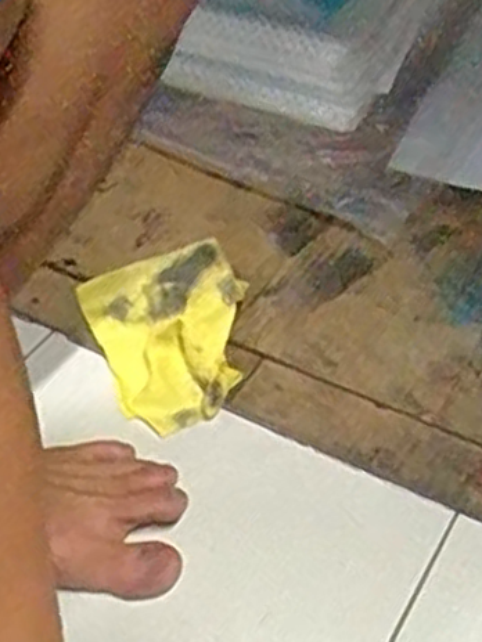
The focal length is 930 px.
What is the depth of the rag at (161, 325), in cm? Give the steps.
Edges: (147, 258), (212, 418)
Actual span ≈ 11.4 cm
Span in the image = √((212 - 147)² + (418 - 258)²) = 173 px
Depth = focal length · actual span / span in the image = 930 · 11.4 / 173 = 61.3 cm
